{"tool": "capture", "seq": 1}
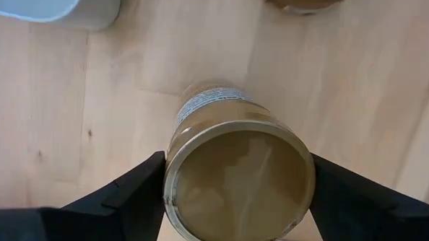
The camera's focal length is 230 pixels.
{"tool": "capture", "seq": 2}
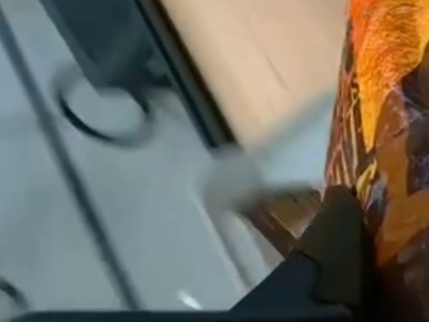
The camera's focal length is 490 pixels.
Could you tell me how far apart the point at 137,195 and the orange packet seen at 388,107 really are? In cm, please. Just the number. 159.2
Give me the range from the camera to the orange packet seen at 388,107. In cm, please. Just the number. 8.3
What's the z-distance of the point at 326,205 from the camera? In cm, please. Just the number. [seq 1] 8.2
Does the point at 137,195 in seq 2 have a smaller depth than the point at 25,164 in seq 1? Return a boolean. false
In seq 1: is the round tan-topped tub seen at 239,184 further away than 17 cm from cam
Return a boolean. false
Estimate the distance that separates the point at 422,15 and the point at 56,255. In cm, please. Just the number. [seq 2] 194.2
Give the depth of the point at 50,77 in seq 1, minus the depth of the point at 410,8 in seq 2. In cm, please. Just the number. 11.3
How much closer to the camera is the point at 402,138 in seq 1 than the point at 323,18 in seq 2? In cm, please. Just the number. 12.5
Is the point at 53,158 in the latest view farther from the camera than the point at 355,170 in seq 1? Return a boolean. true
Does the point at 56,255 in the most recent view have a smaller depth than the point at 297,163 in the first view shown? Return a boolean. false
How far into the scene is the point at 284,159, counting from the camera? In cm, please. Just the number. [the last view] 40.2
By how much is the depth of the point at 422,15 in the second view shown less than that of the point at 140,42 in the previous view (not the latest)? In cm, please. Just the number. 11.7
